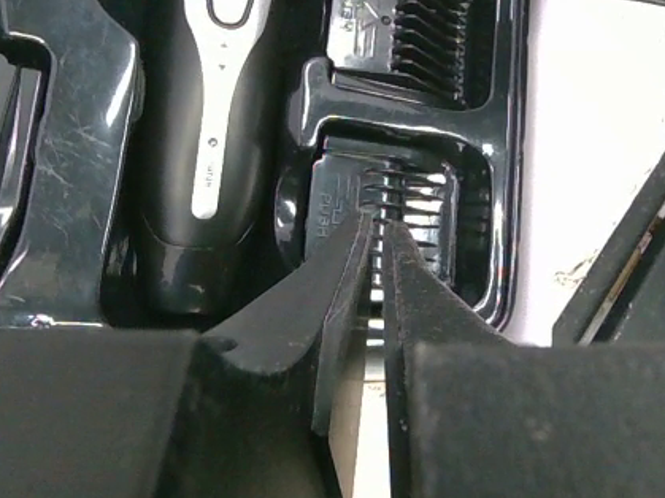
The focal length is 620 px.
distance, fingertips to the shiny black plastic tray seen at x=80, y=137: 2.9 inches
